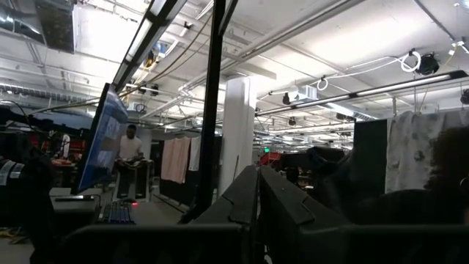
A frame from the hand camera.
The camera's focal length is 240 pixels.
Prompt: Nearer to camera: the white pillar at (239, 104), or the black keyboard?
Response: The black keyboard

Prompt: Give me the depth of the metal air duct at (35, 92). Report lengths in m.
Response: 4.862 meters

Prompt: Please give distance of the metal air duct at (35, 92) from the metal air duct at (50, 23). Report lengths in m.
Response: 2.661 meters

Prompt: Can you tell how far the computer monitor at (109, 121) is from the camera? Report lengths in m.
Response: 1.061 meters

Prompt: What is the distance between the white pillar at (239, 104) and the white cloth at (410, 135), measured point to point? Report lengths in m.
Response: 2.935 meters

